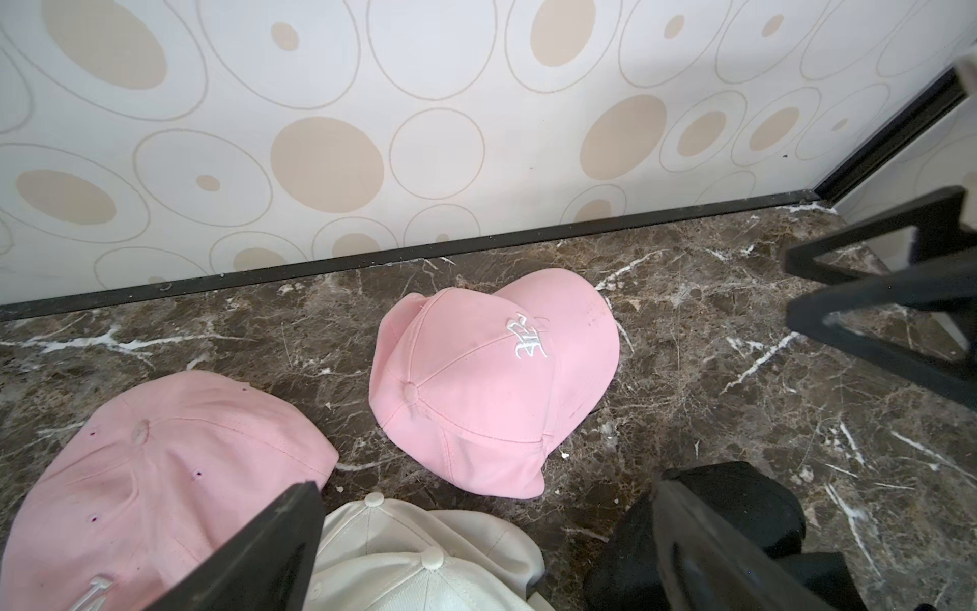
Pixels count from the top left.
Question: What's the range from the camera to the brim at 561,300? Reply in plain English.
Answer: The camera is separated from the brim at 561,300 by 362 mm.

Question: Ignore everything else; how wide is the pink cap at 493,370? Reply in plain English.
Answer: The true width of the pink cap at 493,370 is 215 mm.

